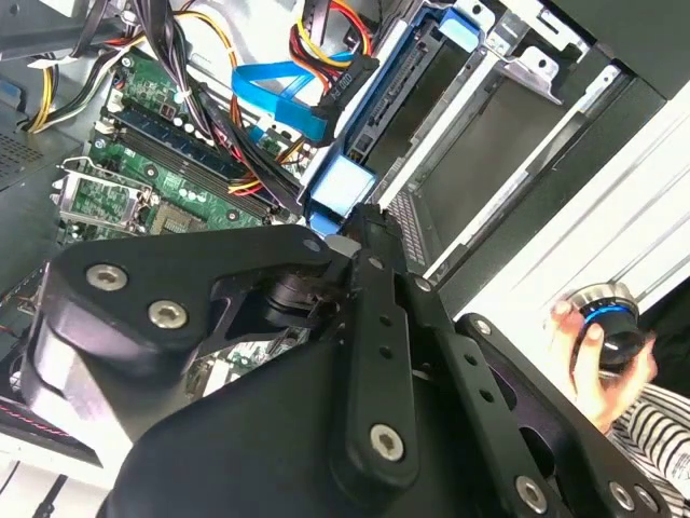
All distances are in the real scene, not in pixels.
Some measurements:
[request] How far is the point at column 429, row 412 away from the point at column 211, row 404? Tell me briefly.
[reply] Estimated: 4.2 cm.
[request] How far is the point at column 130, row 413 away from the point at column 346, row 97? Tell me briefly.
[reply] Estimated: 11.9 cm.
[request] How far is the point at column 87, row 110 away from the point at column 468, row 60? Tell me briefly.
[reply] Estimated: 30.3 cm.
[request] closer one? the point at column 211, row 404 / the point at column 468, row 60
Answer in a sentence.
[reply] The closer one is the point at column 211, row 404.
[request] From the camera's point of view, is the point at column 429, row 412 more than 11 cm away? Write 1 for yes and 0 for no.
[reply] 0
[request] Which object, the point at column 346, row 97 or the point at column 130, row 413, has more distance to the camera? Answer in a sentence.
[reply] That's the point at column 346, row 97.
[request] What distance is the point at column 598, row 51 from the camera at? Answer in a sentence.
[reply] The camera is 16.4 cm from the point at column 598, row 51.
